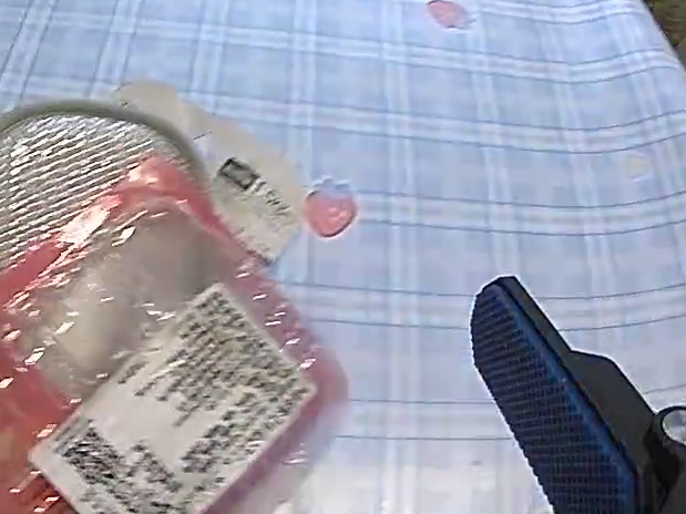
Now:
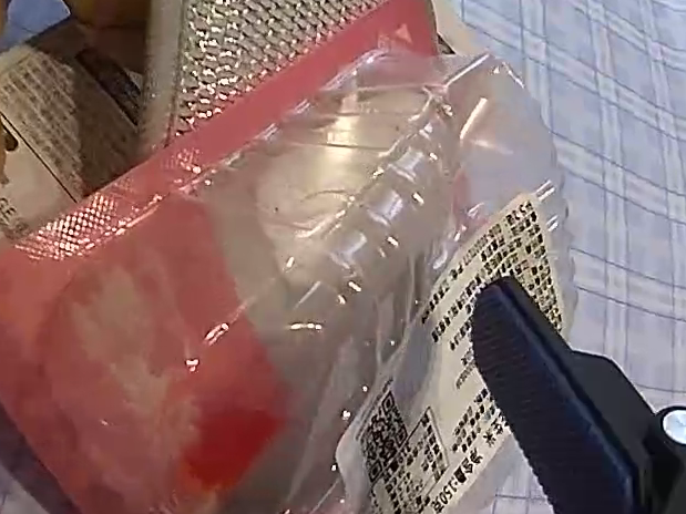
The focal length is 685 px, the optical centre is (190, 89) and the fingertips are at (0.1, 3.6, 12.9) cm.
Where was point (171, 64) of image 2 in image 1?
out of view
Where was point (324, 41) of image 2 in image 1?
[90, 213]
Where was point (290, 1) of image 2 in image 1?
[62, 193]
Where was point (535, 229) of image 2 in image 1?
[229, 311]
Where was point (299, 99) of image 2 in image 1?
[57, 261]
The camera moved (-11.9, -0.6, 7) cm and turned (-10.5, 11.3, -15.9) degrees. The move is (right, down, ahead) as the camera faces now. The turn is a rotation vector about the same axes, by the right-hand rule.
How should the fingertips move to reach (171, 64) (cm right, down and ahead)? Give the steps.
In image 1: out of view, so can't triangulate
Depth by eye ≈ 13.6 cm
Right of the camera = (x - centre x) · depth / focal length = (171 - 190) · 13.6 / 685 = -0.4 cm
Down from the camera = (y - centre y) · depth / focal length = (64 - 89) · 13.6 / 685 = -0.5 cm
Offset = (right, down, depth) - fingertips = (-0.4, -0.5, 13.6) - (0.1, 3.6, 12.9) = (-0.5, -4.1, 0.7) cm
Would the fingertips close on that exact spot? no
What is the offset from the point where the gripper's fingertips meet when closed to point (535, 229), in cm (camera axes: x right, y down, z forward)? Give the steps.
In image 1: (229, 311)
Lens distortion: too large to triangulate
Depth by eye ≈ 13.7 cm
Right of the camera ≈ 7.7 cm
Down from the camera ≈ 3.1 cm
Offset = (right, down, depth) - fingertips = (7.7, 3.1, 13.7) - (0.1, 3.6, 12.9) = (7.6, -0.5, 0.8) cm
Would the fingertips close on that exact spot? no
